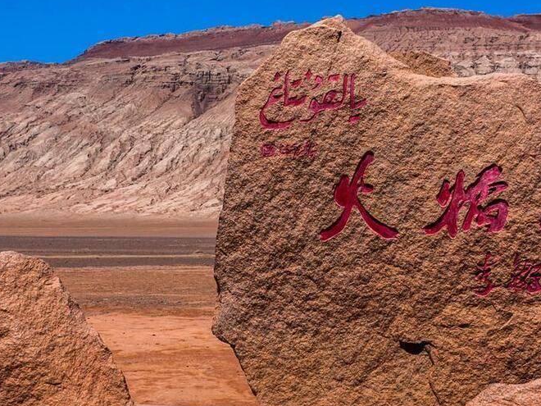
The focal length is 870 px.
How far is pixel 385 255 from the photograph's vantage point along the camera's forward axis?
5117mm

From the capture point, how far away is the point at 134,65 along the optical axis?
7883cm

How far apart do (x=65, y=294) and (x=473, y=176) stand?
2.70 meters

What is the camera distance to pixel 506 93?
16.5 ft

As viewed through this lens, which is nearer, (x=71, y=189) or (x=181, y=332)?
(x=181, y=332)

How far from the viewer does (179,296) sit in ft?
55.4

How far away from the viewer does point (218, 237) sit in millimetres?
5556

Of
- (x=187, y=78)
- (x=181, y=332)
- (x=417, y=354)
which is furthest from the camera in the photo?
(x=187, y=78)

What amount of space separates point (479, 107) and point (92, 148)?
61903 millimetres

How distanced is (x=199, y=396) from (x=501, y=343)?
14.2 feet

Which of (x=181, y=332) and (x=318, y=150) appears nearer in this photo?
(x=318, y=150)

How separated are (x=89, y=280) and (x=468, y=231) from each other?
15747 millimetres

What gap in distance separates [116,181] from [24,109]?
769 inches

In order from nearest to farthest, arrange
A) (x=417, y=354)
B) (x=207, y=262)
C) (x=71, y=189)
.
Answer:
(x=417, y=354) < (x=207, y=262) < (x=71, y=189)

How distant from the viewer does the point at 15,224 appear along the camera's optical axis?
48.9 meters

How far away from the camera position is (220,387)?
9015mm

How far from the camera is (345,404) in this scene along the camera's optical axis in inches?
206

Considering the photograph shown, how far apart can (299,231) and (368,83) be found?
99 centimetres

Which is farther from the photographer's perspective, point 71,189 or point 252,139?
point 71,189

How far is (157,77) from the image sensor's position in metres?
73.9

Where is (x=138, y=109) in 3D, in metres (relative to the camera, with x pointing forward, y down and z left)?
(70.69, -7.53, 10.67)

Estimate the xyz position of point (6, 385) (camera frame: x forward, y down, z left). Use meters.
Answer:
(5.42, 1.13, 1.63)

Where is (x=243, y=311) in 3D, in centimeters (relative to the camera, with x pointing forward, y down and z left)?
(537, 67, 16)
